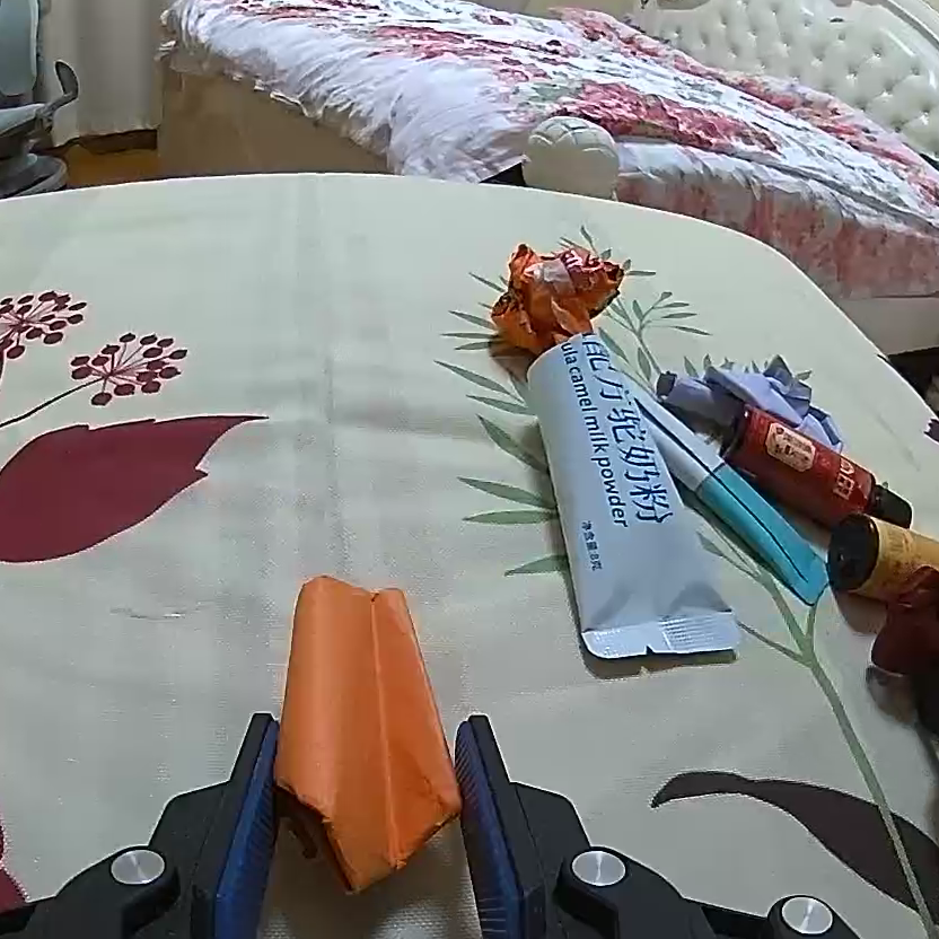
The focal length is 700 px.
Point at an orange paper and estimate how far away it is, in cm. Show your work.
Pixel: (360, 746)
Endpoints: (278, 750), (436, 707)
Span in the image = sqrt((436 - 278)**2 + (750 - 707)**2) = 164 px
Actual span ~ 2.7 cm
Distance from the camera = focal length * actual span / span in the image = 700 * 2.7 / 164 = 11.5 cm
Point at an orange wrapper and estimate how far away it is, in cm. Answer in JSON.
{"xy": [549, 304], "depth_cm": 21.4}
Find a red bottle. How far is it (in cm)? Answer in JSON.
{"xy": [799, 471], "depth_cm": 18.6}
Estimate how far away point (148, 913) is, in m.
0.07
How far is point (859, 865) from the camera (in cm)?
12.2
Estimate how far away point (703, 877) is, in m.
0.12
